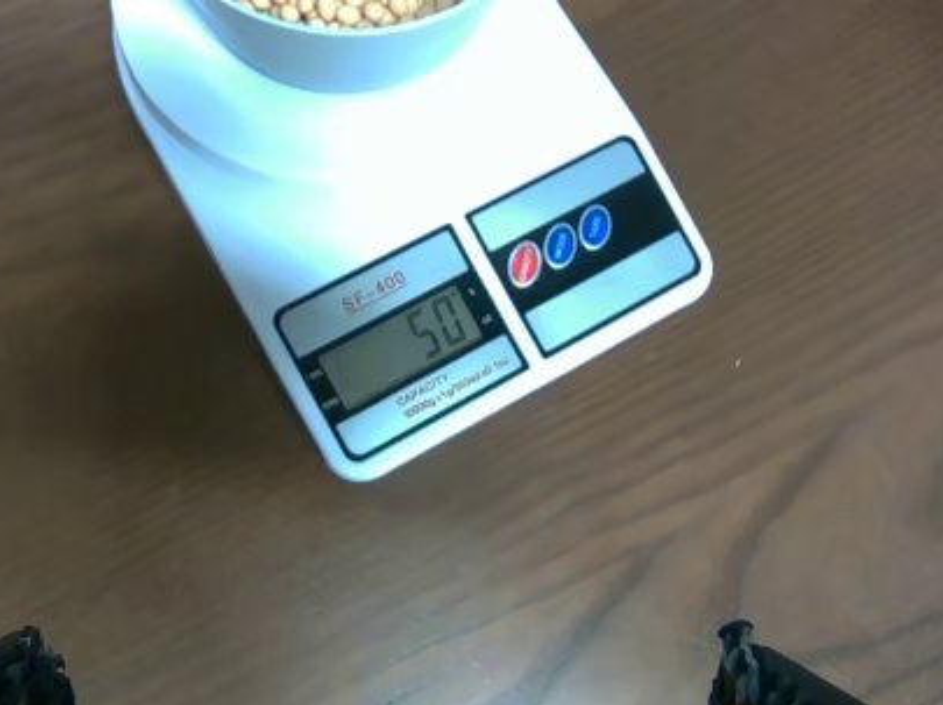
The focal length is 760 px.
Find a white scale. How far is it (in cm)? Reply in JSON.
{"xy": [443, 219], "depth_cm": 25.2}
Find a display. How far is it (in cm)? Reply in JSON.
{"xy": [427, 333], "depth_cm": 24.8}
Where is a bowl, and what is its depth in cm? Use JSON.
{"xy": [320, 59], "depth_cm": 20.7}
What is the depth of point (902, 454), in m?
0.27
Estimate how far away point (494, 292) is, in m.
0.25
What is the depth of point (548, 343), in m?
0.25
